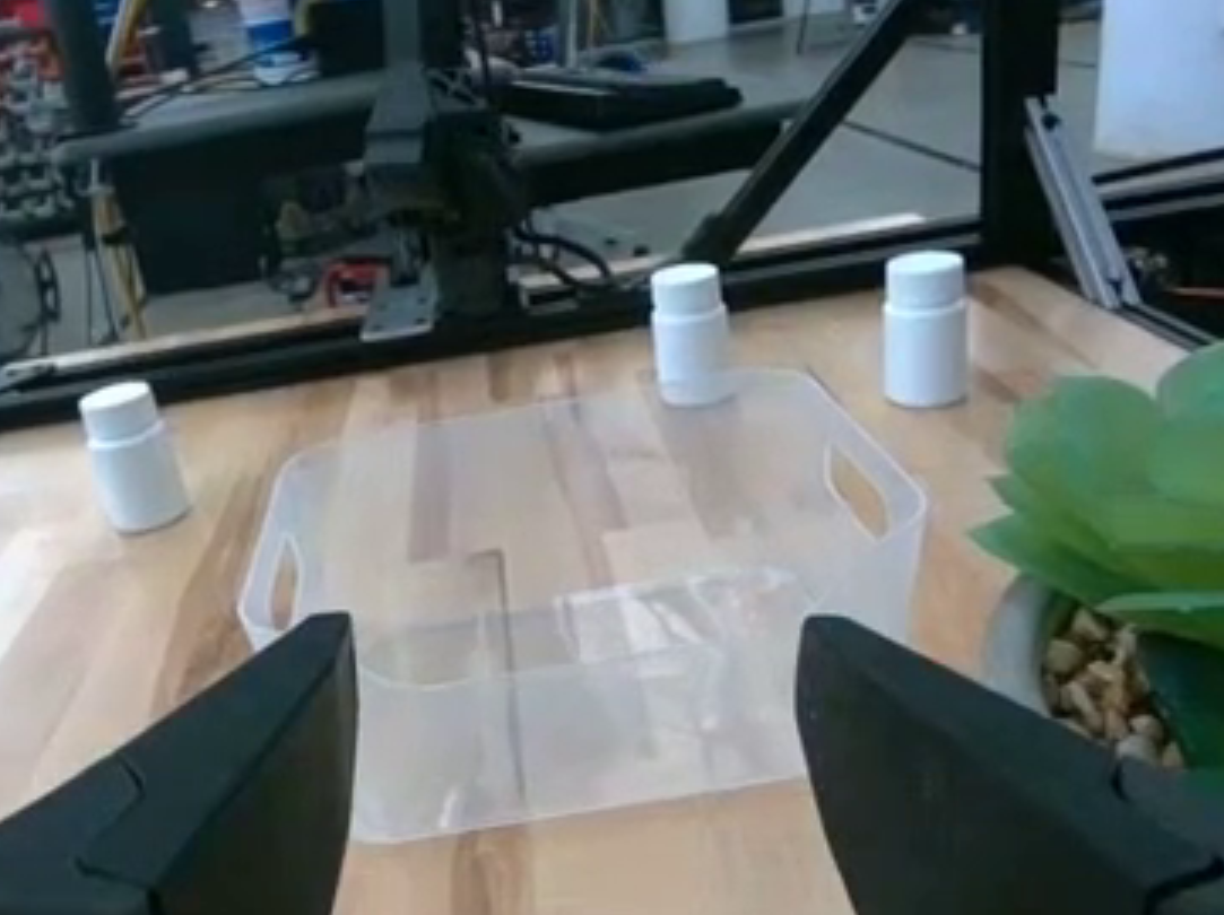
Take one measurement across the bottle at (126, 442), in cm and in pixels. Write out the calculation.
True size ≈ 8.3 cm
Edges: (111, 388), (151, 528)
Size in pixels = √((151 − 111)² + (528 − 388)²) = 146 px
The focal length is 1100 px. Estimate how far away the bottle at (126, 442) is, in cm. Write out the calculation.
Depth = focal length × true size / size in pixels = 1100 × 8.3 / 146 = 62.5 cm
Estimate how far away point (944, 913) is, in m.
0.079
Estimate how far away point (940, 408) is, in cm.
63.3
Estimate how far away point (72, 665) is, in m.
0.500
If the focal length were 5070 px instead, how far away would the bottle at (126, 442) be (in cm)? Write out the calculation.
Depth = focal length × true size / size in pixels = 5070 × 8.3 / 146 = 288.2 cm
